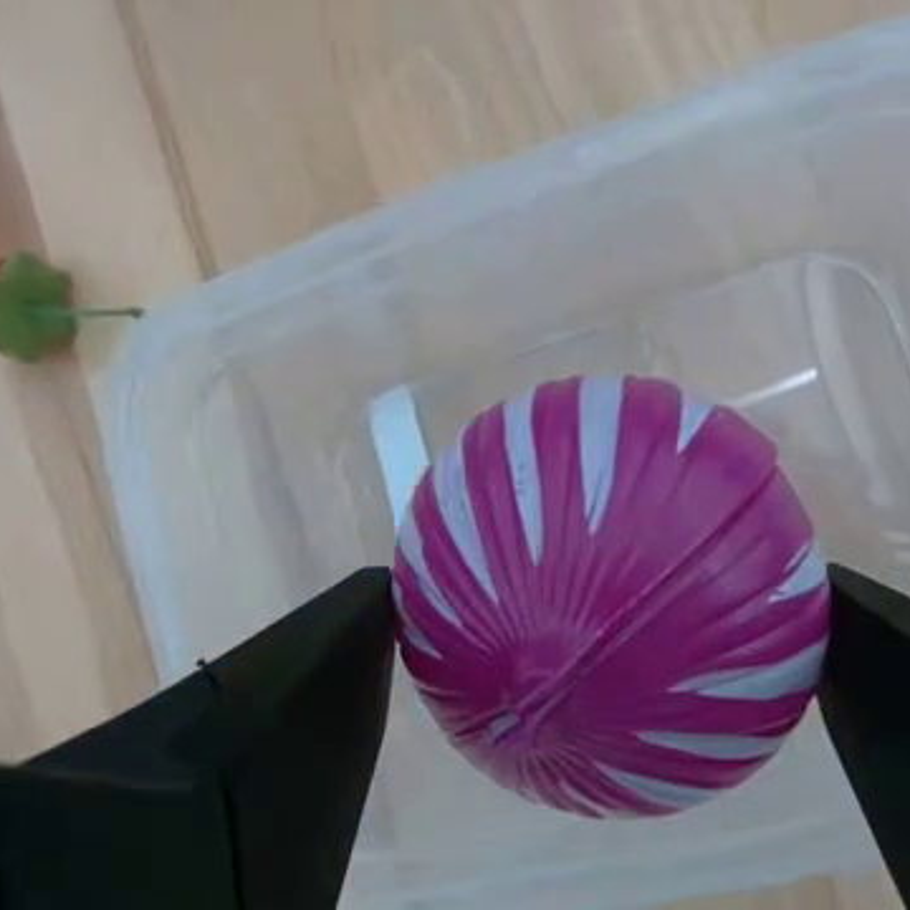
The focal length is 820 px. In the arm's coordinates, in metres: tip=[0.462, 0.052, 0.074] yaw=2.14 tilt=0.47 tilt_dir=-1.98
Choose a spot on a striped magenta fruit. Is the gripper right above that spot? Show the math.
Striped magenta fruit: at (612, 592)
Going straight down, the gripper lands at: (597, 599)
Error right in the image ≈ 0.006 m
Error up in the image ≈ 0.004 m
Image right, in the arm's axes = (cos(yaw), sin(yaw)) = (cos(2.14), sin(2.14)) = (-0.539, 0.842)
Image up, in the arm's axes = (-sin(yaw), cos(yaw)) = (-0.842, -0.539)
Move = error right × image right + error up × image up = 0.006 × (-0.539, 0.842) + 0.004 × (-0.842, -0.539) = (-0.007, 0.003) m
New position = tip + move = (0.462, 0.052) + (-0.007, 0.003) = (0.455, 0.055) m
Length of the move = √((-0.007)² + 0.003²) = 0.008 m
Lined up (within 0.02 m)? 0.008 < 0.02, so yes
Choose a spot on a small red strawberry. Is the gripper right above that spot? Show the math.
Small red strawberry: at (24, 317)
Going straight down, the gripper lands at: (597, 599)
Error right in the image ≈ -0.155 m
Error up in the image ≈ 0.056 m
Image right, in the arm's axes = (cos(yaw), sin(yaw)) = (cos(2.14), sin(2.14)) = (-0.539, 0.842)
Image up, in the arm's axes = (-sin(yaw), cos(yaw)) = (-0.842, -0.539)
Move = error right × image right + error up × image up = -0.155 × (-0.539, 0.842) + 0.056 × (-0.842, -0.539) = (0.036, -0.161) m
New position = tip + move = (0.462, 0.052) + (0.036, -0.161) = (0.498, -0.109) m
Length of the move = √(0.036² + (-0.161)²) = 0.165 m
Lined up (within 0.02 m)? 0.165 ≥ 0.02, so no
